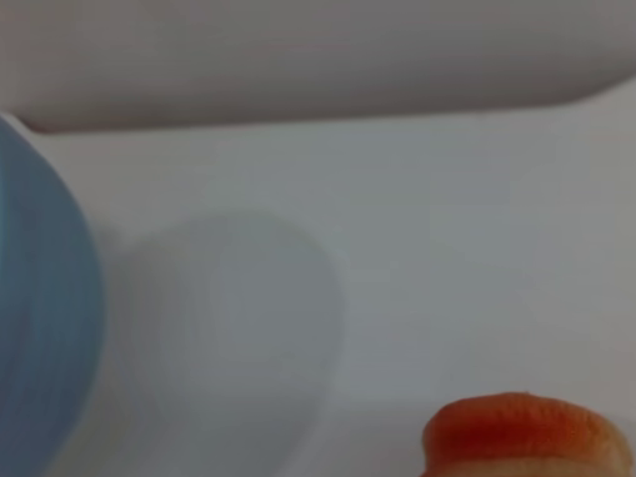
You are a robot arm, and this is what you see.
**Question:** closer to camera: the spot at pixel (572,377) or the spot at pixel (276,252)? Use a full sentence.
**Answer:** The nearer to the camera, of the spot at pixel (572,377) and the spot at pixel (276,252), is the spot at pixel (572,377).

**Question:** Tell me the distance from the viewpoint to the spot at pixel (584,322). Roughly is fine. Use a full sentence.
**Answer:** Seen from the camera, the spot at pixel (584,322) lies at a depth of 261 mm.

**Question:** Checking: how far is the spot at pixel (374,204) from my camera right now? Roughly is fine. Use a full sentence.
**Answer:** The estimated depth of the spot at pixel (374,204) from the camera is 336 mm.

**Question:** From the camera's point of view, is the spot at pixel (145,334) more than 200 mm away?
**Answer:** yes

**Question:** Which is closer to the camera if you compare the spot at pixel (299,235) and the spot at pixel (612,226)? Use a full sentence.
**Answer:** Between the spot at pixel (299,235) and the spot at pixel (612,226), the one that comes first in depth is the spot at pixel (612,226).

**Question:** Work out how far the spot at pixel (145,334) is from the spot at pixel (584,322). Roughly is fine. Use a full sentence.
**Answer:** As the crow flies, the spot at pixel (145,334) to the spot at pixel (584,322) is 187 mm.

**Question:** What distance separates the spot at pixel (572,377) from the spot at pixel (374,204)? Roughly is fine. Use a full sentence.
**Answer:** Measured point to point, the spot at pixel (572,377) and the spot at pixel (374,204) are 122 mm apart.

